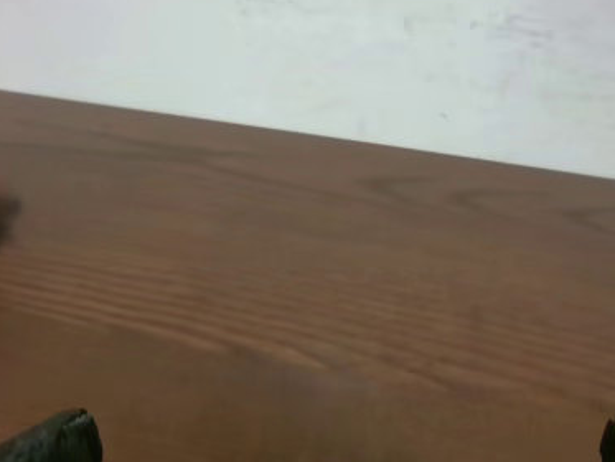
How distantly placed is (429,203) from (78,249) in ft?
1.001

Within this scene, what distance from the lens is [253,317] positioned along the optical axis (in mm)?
361

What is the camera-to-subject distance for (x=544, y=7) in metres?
0.511

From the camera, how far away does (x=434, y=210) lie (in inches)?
19.55

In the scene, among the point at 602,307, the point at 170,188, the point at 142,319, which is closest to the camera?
the point at 142,319

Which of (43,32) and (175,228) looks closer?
(175,228)

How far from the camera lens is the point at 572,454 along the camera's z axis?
278 millimetres

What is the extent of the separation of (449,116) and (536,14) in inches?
5.18

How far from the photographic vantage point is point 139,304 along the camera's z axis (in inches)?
14.49

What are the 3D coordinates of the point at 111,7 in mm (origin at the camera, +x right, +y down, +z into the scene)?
(-211, -242, 609)

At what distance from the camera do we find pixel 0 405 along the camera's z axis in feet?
0.970

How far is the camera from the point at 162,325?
352 millimetres

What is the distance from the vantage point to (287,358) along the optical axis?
33.2 centimetres

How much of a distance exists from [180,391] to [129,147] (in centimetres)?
33.7

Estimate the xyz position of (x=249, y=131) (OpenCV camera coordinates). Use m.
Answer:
(-0.064, -0.114, 0.629)

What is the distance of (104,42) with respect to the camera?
631 mm

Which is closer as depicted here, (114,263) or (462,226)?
(114,263)

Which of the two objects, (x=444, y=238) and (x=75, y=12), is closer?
(x=444, y=238)

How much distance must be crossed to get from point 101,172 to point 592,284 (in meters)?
0.447

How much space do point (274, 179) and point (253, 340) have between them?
0.738 ft

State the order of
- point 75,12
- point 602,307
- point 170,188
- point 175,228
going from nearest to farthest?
point 602,307 < point 175,228 < point 170,188 < point 75,12

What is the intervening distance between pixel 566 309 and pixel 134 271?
1.051ft

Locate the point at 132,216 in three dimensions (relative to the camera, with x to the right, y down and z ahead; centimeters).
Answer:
(-14.4, -1.1, 46.1)
